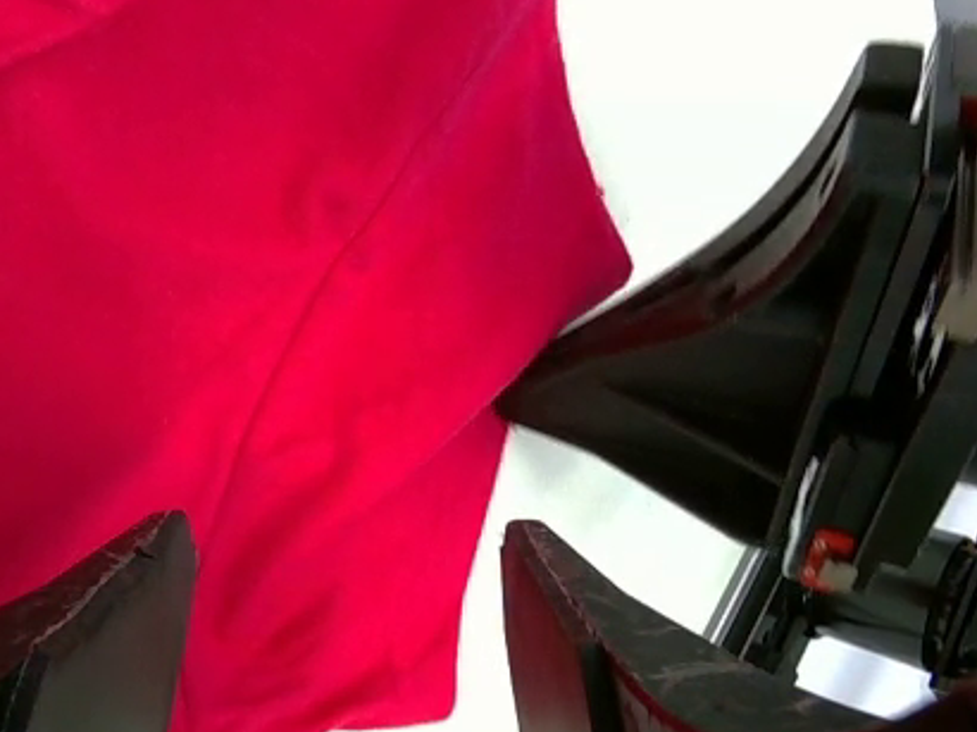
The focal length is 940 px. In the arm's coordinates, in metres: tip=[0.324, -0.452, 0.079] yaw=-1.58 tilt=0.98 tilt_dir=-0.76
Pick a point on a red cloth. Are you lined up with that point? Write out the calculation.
Red cloth: at (86, 191)
Spot straight below the gripper: (168, 476)
Offset right in the picture ≈ -0.016 m
Offset up in the picture ≈ 0.055 m
Picture right, in the arm's axes = (cos(yaw), sin(yaw)) = (cos(-1.58), sin(-1.58)) = (-0.009, -1.000)
Picture up, in the arm's axes = (-sin(yaw), cos(yaw)) = (1.000, -0.009)
Move = offset right × picture right + offset up × picture up = -0.016 × (-0.009, -1.000) + 0.055 × (1.000, -0.009) = (0.055, 0.016) m
Goal = tip + move = (0.324, -0.452) + (0.055, 0.016) = (0.379, -0.436) m
Distance to move = √(0.055² + 0.016²) = 0.057 m
Lined up (within 0.02 m)? 0.057 ≥ 0.02, so no
